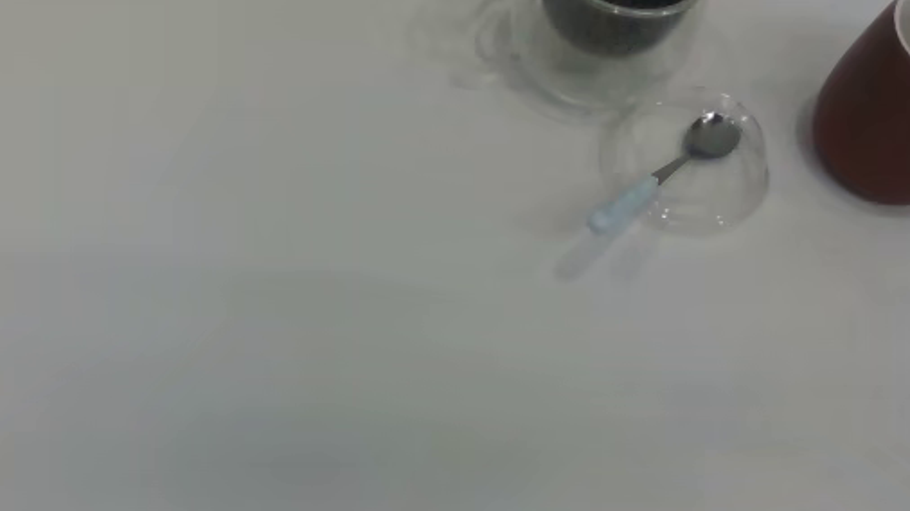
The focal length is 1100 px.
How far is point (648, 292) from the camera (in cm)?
54.9
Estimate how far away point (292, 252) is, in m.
0.538
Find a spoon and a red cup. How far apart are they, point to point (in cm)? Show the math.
Spoon: at (713, 137), depth ≈ 59.1 cm
Red cup: at (873, 125), depth ≈ 54.5 cm
Gap across the image ≈ 6.4 cm
Depth gap = 59.1 - 54.5 = 4.6 cm
Total distance = √(gap across the image² + depth gap²) = √(6.4² + 4.6²) = 7.9 cm
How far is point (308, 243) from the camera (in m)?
0.541
